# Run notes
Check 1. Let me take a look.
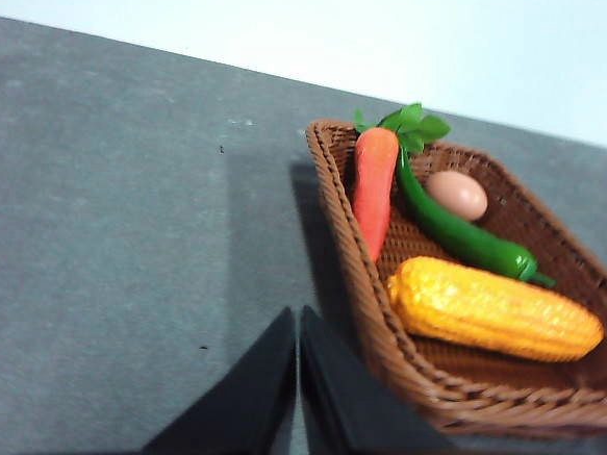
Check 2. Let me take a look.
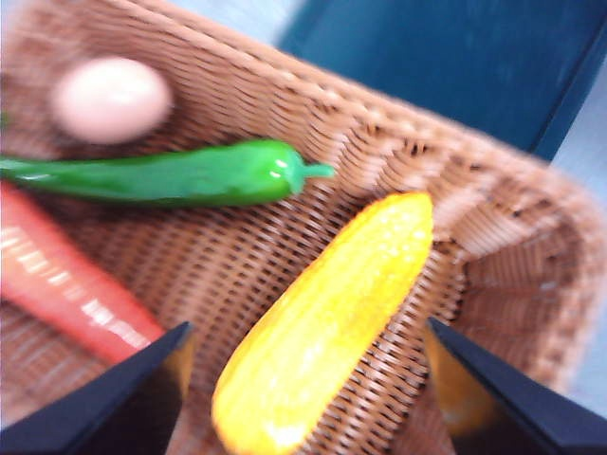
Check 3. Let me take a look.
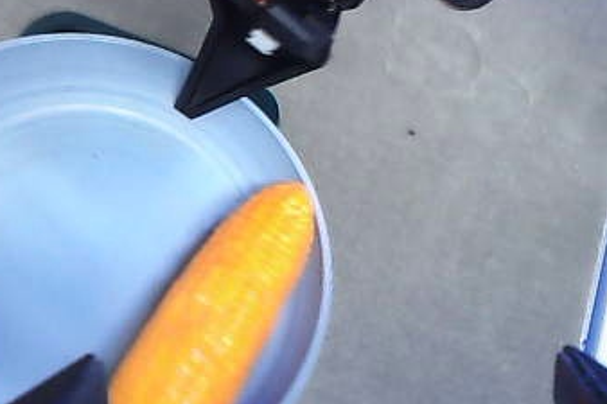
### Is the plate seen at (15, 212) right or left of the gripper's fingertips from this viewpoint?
left

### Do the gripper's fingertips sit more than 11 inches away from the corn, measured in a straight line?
no

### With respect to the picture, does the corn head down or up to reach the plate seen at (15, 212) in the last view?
up

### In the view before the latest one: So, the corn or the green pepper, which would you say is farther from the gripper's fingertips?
green pepper

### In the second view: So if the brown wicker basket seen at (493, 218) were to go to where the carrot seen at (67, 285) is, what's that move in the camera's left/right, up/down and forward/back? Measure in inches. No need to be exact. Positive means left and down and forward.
(+8, +1, +1)

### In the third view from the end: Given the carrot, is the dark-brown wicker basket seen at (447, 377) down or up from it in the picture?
down

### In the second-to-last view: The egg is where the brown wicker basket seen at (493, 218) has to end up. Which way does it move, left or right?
left

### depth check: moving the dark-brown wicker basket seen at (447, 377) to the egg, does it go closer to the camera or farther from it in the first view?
farther

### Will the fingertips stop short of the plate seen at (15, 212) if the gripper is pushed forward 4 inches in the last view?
yes

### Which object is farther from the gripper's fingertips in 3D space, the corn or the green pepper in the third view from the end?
green pepper

